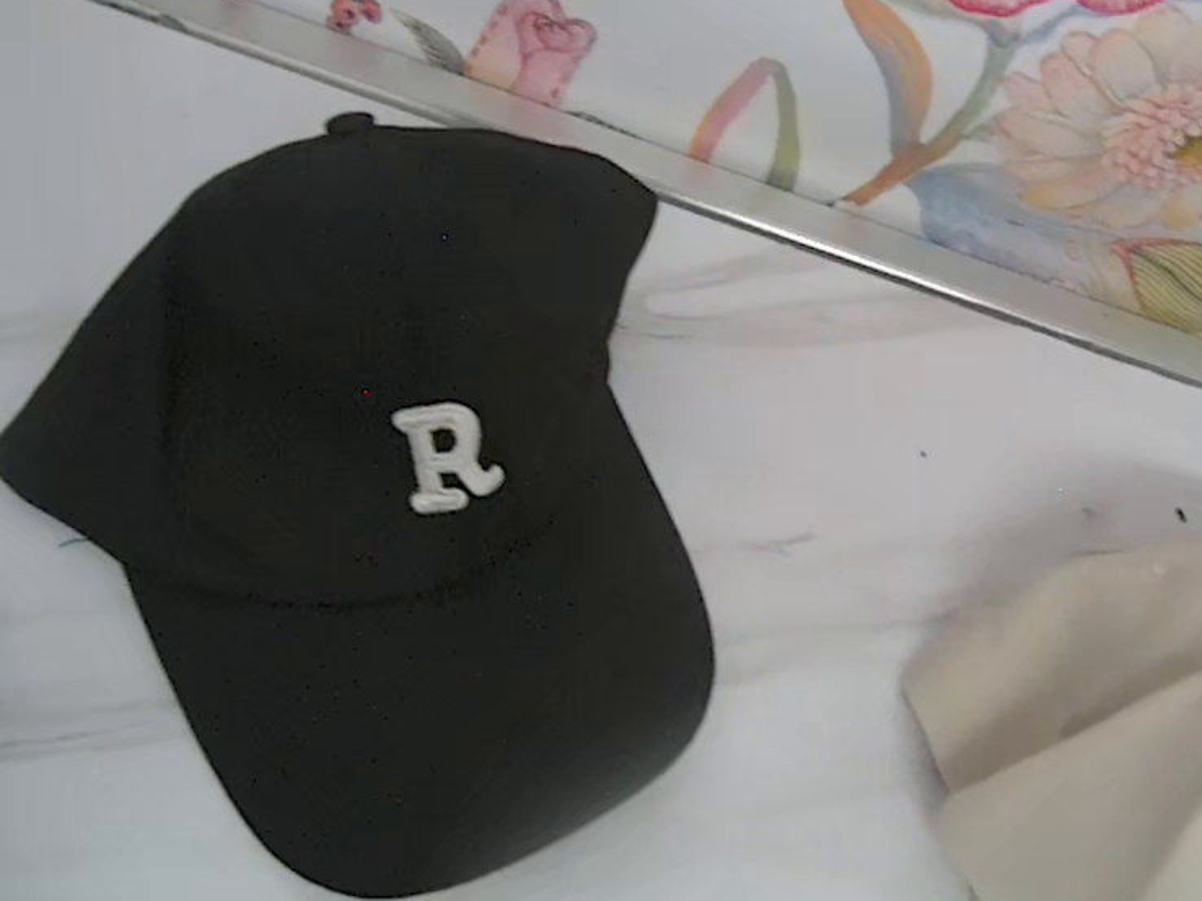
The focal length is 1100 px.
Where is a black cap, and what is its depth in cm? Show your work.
Position in the image: (324, 424)
Endpoints: (212, 179), (645, 781)
Apparent size = √((645 - 212)² + (781 - 179)²) = 742 px
Real size ≈ 21.3 cm
Distance = focal length · real size / apparent size = 1100 · 21.3 / 742 = 31.6 cm
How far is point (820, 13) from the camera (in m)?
0.439
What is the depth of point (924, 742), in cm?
37.2
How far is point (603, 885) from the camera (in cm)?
33.2
